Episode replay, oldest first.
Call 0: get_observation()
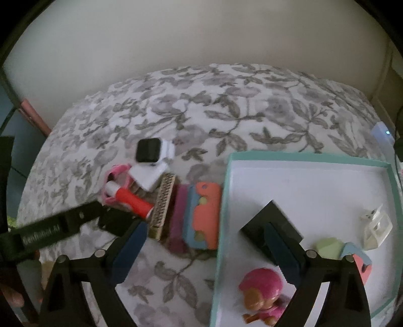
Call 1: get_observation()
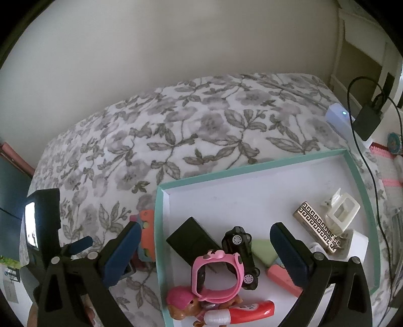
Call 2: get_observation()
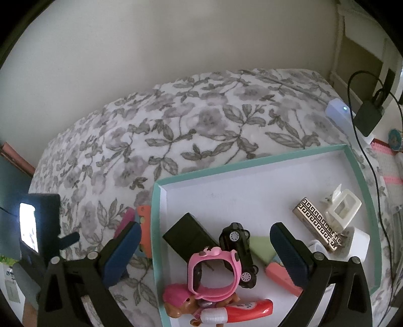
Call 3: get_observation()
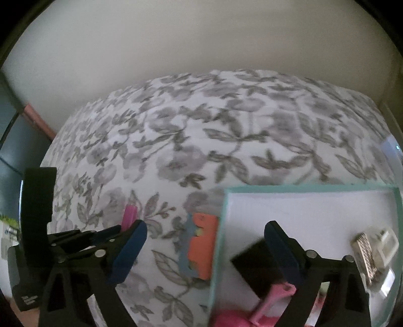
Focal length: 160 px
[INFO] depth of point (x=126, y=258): 71mm
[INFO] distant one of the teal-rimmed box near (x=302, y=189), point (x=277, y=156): Point (x=277, y=156)
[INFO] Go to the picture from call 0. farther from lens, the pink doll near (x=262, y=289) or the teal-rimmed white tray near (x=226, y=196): The teal-rimmed white tray
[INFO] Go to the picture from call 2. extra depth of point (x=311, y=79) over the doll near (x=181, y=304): 159mm
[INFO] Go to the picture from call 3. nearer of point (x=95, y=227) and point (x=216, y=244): Point (x=216, y=244)
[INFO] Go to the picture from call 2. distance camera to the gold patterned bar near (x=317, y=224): 136mm
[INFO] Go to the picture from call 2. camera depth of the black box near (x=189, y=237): 152mm
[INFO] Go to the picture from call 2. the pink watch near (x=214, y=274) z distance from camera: 153mm
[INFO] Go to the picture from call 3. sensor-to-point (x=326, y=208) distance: 141mm
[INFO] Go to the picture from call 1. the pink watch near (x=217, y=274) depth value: 155mm
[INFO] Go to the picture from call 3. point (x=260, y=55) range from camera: 289mm
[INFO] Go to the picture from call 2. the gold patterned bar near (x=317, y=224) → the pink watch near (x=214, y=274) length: 132mm
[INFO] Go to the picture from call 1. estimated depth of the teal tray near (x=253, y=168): 184mm
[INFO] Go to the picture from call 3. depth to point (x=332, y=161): 165mm
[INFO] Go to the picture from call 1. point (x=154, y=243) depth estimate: 159mm
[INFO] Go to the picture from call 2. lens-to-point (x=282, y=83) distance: 276mm
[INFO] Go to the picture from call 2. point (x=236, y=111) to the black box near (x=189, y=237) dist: 210mm
